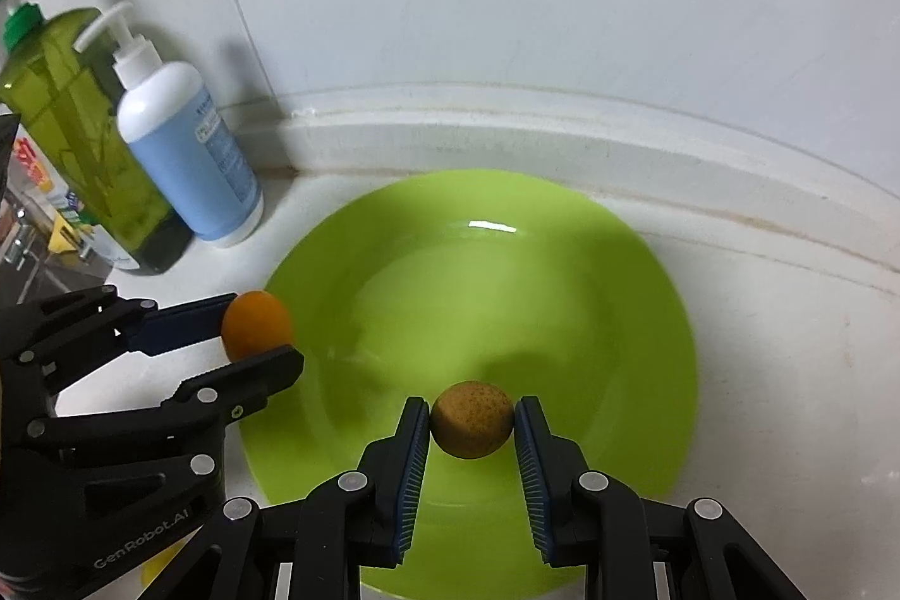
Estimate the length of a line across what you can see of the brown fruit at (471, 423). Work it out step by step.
Actual span ≈ 2.5 cm
Opposite edges: (471, 380), (471, 458)
Apparent span = 458 − 380 = 78 px
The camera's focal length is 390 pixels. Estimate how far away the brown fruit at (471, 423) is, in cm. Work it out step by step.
Distance = focal length × actual span / apparent span = 390 × 2.5 / 78 = 12.5 cm
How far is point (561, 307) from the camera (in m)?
0.19
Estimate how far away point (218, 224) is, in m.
0.21
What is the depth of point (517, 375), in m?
0.17
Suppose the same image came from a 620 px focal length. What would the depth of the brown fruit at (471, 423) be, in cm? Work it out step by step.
Distance = focal length × actual span / apparent span = 620 × 2.5 / 78 = 19.9 cm
